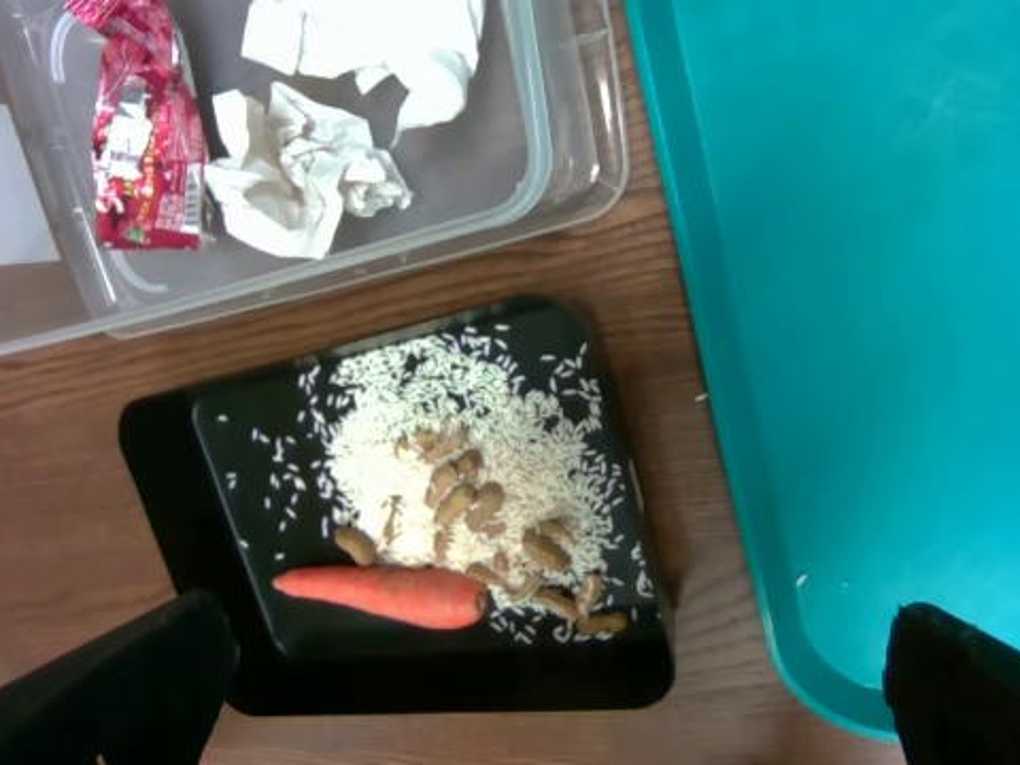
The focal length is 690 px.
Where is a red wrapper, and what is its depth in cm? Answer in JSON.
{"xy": [149, 156], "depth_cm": 33.0}
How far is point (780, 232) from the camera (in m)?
0.271
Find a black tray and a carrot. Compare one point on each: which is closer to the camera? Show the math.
Black tray: pixel (334, 659), depth ≈ 40.4 cm
Carrot: pixel (434, 598), depth ≈ 34.5 cm
Comparison: 34.5 < 40.4
Closer to the camera: carrot
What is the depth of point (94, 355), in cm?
41.6
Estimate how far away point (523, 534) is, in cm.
33.1
